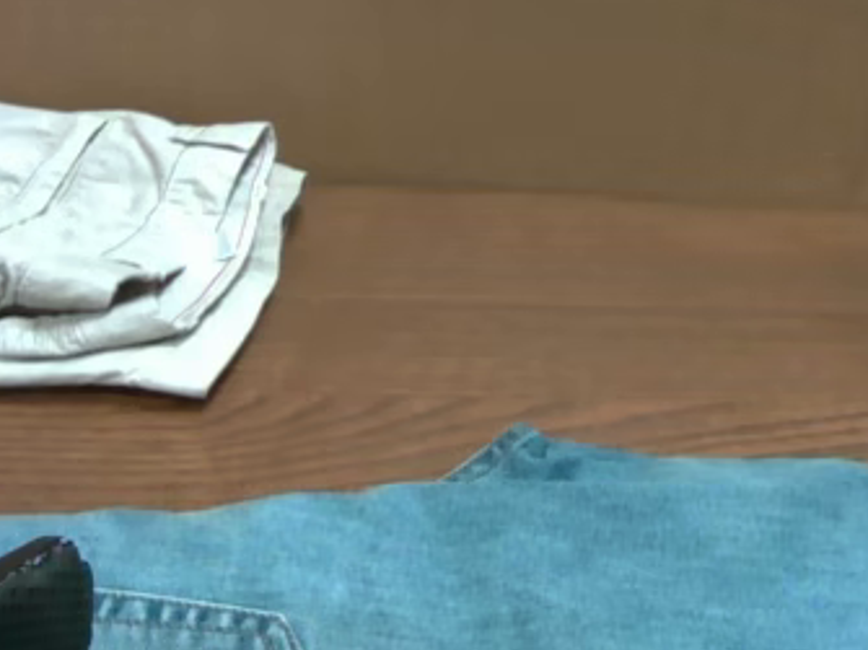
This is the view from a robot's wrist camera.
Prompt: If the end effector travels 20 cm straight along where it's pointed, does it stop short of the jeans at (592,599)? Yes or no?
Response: no

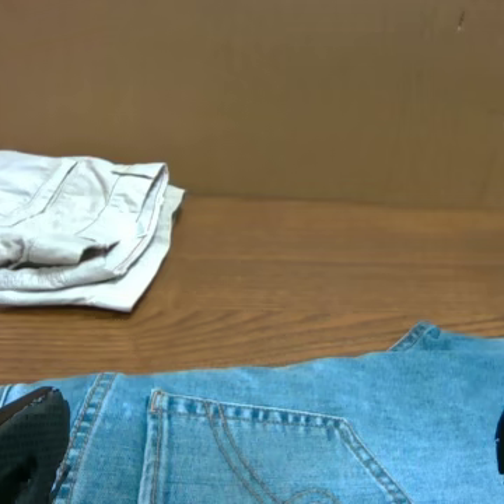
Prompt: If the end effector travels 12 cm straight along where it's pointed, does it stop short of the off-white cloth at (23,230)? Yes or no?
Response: yes

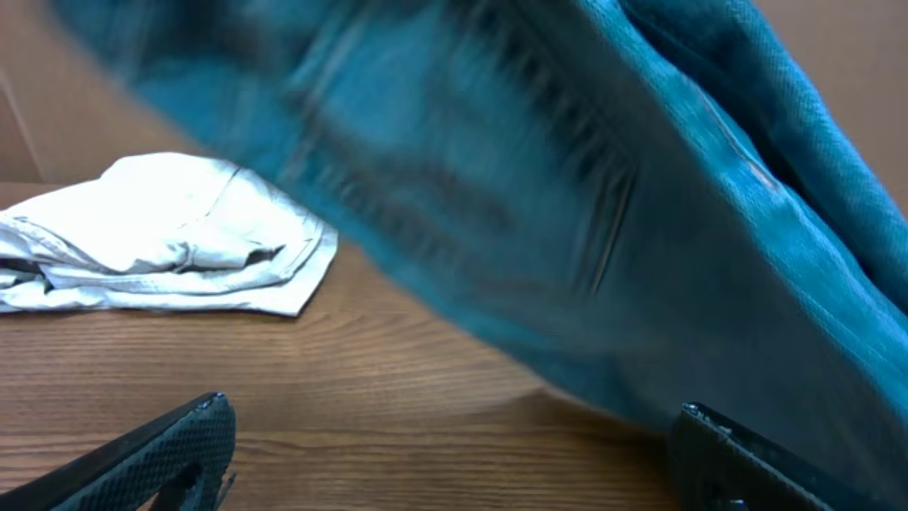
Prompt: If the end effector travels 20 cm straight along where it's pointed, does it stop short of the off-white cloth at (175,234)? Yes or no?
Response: yes

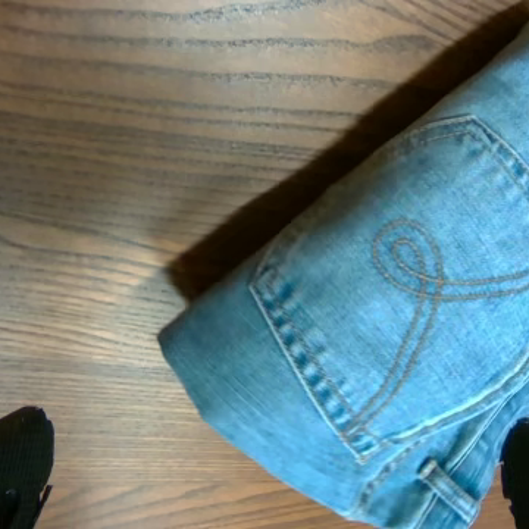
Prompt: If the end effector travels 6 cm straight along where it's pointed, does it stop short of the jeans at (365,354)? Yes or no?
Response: yes

